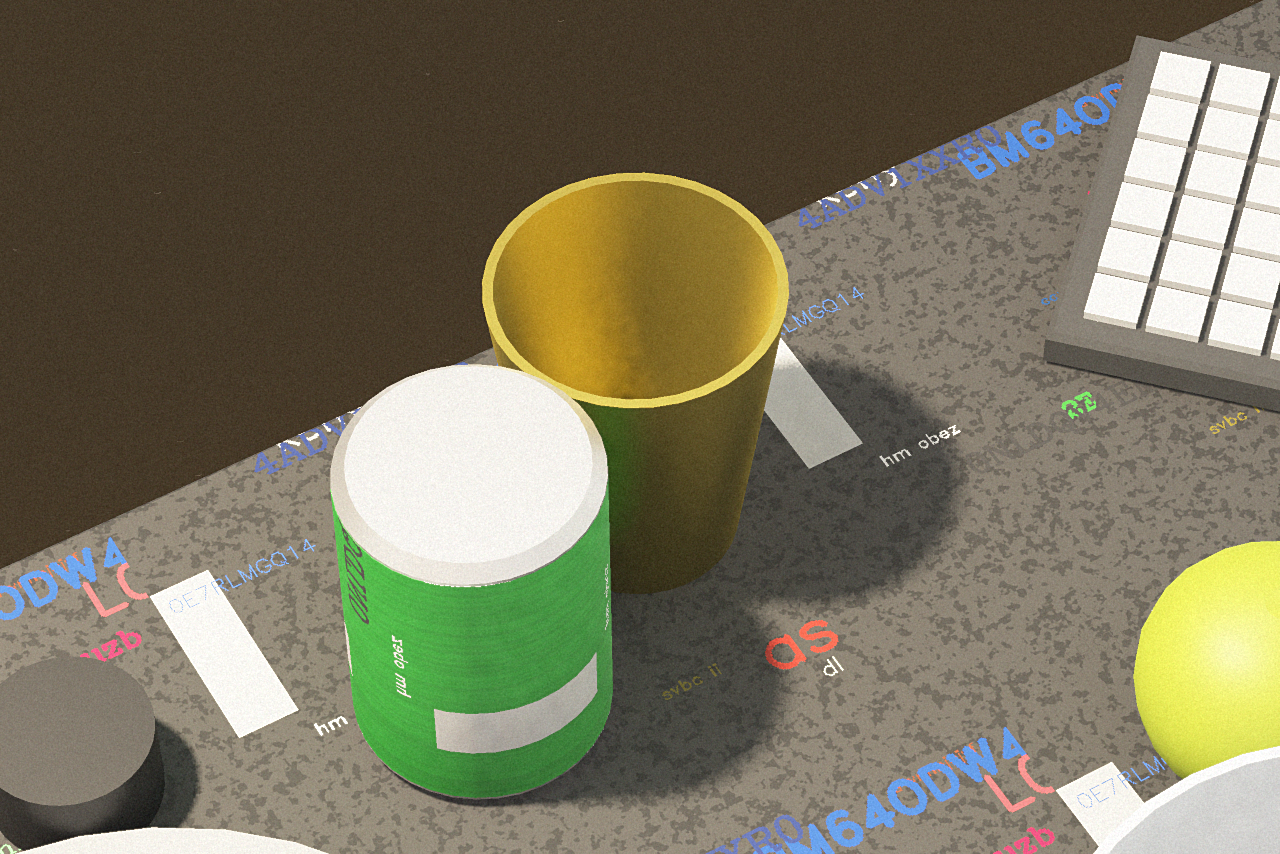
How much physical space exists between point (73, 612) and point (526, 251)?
0.565 feet

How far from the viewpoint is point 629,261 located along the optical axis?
1.24 m

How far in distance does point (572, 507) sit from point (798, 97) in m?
0.48

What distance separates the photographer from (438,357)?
1591mm

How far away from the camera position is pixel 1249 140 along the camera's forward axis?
134.1cm

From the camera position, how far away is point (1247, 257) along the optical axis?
51.62 inches

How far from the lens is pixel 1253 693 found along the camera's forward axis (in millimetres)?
1158

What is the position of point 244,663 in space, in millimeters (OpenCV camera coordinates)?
(-114, 68, 1242)

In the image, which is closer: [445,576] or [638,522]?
[445,576]

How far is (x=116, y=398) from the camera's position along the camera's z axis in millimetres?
1509

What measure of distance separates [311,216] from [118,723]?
0.34 m

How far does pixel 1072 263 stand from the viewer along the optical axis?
1.31 metres

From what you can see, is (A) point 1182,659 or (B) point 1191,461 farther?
(B) point 1191,461

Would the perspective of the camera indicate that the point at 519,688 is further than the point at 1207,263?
No

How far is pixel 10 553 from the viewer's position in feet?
5.05

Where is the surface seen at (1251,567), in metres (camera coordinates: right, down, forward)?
(0.167, 0.038, 1.177)

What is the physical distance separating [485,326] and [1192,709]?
48.7cm

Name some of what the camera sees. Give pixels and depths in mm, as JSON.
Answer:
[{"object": "can", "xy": [475, 579], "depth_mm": 1127}, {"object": "cup", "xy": [649, 330], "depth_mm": 1258}]
